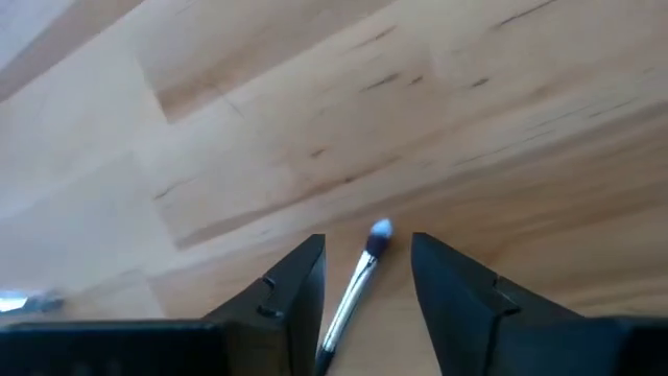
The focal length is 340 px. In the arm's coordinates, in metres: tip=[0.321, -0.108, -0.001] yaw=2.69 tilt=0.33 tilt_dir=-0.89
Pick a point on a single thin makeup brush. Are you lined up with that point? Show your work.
Single thin makeup brush: pixel (359, 274)
Going straight down, the gripper lands at: (378, 235)
Error right in the picture ≈ -0.006 m
Error up in the picture ≈ -0.015 m
Picture right, in the arm's axes = (cos(yaw), sin(yaw)) = (cos(2.69), sin(2.69)) = (-0.900, 0.436)
Picture up, in the arm's axes = (-sin(yaw), cos(yaw)) = (-0.436, -0.900)
Move = error right × picture right + error up × picture up = -0.006 × (-0.900, 0.436) + (-0.015) × (-0.436, -0.900) = (0.012, 0.011) m
New position = tip + move = (0.321, -0.108) + (0.012, 0.011) = (0.333, -0.097) m
Length of the move = √(0.012² + 0.011²) = 0.016 m
Lined up (within 0.02 m)? 0.016 < 0.02, so yes
